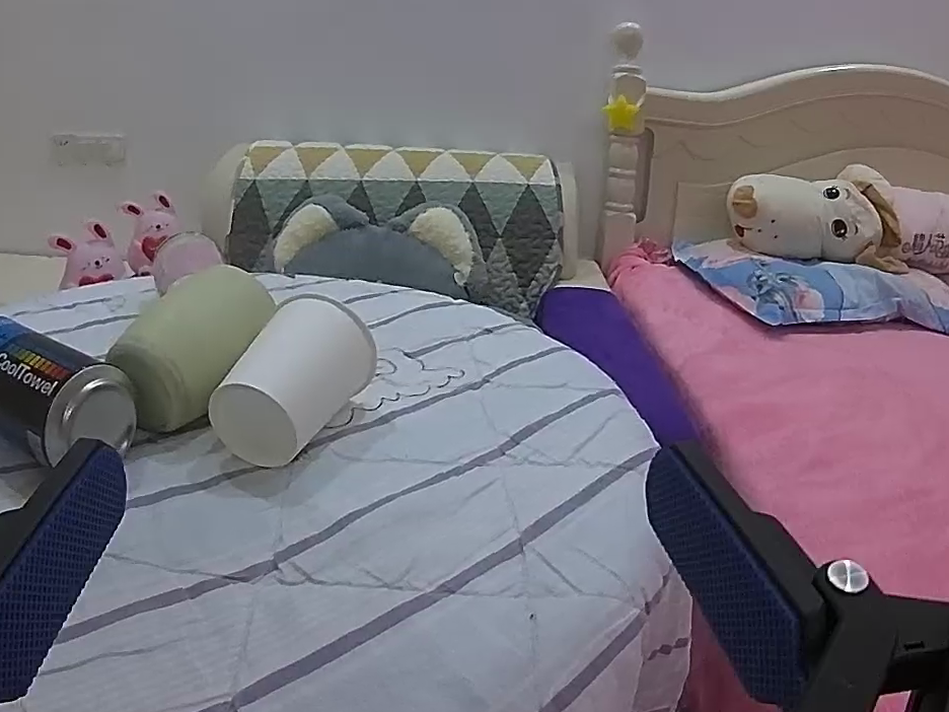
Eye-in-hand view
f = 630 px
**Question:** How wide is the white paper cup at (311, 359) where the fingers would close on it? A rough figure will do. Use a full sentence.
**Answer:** The estimated width of the white paper cup at (311, 359) is 56mm.

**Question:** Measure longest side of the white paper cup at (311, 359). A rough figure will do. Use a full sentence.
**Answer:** The real-world length of the white paper cup at (311, 359) comes to approximately 102mm.

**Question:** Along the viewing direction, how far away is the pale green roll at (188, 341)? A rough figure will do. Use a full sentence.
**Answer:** The depth at the pale green roll at (188, 341) is 338mm.

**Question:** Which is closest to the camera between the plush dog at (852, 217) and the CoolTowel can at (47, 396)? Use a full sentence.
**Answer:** Weighing the plush dog at (852, 217) against the CoolTowel can at (47, 396) for camera distance, the nearer is the CoolTowel can.

